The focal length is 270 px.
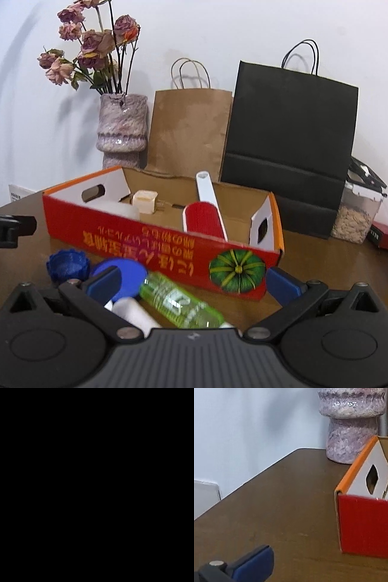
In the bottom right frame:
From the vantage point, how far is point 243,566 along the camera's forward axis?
11.6 cm

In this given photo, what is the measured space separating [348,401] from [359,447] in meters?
0.093

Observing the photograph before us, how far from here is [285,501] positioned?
1.302ft

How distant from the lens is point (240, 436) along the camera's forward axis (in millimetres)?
774

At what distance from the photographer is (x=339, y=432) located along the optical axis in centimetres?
49.8

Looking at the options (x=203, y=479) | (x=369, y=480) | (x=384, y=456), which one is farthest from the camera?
(x=203, y=479)

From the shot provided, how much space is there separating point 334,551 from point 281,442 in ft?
1.566

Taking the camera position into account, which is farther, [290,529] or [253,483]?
[253,483]

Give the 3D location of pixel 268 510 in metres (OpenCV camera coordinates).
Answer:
(-0.033, 0.036, 0.382)

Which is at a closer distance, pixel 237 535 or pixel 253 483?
pixel 237 535

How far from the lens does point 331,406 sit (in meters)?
0.469

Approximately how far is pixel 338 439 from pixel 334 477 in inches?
3.45

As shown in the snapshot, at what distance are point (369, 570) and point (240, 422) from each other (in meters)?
0.623

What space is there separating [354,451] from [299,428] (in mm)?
214

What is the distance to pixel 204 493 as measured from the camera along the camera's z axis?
95.1 cm

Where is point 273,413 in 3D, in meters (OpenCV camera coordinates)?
(-0.051, -0.188, 0.689)

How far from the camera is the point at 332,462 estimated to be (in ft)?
1.744

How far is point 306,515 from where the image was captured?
356 mm

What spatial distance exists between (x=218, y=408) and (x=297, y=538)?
1.983 ft

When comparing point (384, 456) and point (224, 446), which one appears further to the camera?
point (224, 446)

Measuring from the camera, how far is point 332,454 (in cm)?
52.8

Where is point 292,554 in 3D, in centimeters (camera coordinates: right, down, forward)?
(0.0, 7.5, 28.3)

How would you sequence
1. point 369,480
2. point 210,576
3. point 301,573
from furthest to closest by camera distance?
point 369,480
point 301,573
point 210,576
